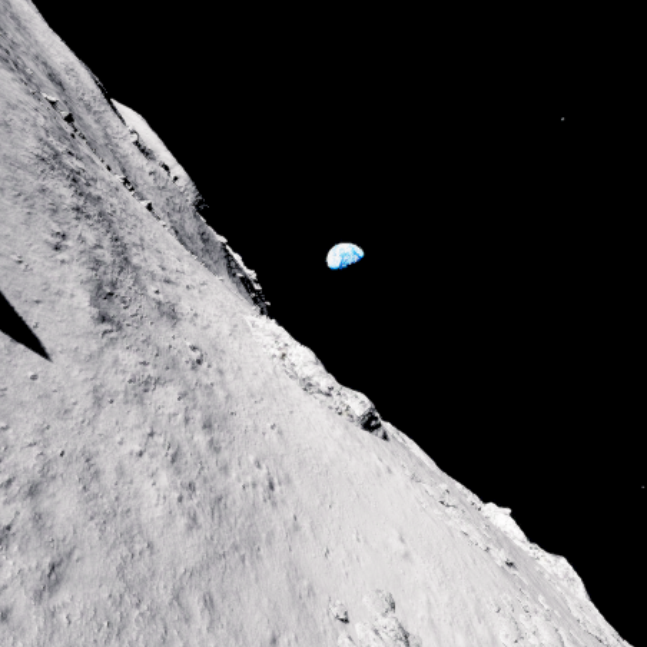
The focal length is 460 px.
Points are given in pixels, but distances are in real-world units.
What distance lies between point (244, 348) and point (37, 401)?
21.1 m

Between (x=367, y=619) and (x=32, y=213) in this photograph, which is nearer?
(x=367, y=619)

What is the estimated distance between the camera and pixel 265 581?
1456cm

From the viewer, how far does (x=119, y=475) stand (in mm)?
13012

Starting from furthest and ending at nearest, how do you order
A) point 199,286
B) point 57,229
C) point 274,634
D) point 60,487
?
point 199,286 → point 57,229 → point 274,634 → point 60,487

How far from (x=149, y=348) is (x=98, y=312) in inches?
102

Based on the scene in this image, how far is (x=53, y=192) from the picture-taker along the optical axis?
2356cm

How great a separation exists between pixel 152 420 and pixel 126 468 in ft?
10.0

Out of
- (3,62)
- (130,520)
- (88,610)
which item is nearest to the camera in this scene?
(88,610)

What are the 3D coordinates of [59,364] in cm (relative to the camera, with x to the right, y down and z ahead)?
(-761, 113, 1428)

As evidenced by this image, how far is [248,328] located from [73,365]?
25.5 meters

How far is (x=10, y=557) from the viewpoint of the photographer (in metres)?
8.80

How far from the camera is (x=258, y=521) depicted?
1680 centimetres

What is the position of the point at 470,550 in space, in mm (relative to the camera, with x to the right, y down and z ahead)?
(9106, 13832, 28283)

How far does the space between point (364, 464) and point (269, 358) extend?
11483mm

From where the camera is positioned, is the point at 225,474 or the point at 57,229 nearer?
the point at 225,474

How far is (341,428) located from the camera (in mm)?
33193

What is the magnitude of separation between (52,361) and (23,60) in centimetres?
8147

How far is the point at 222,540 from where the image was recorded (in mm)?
14503

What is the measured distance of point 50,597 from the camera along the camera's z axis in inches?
348

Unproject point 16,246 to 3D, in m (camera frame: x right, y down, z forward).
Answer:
(-10.48, -2.71, 16.75)

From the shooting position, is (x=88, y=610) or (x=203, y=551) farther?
(x=203, y=551)

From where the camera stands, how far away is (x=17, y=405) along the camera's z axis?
11.7 meters
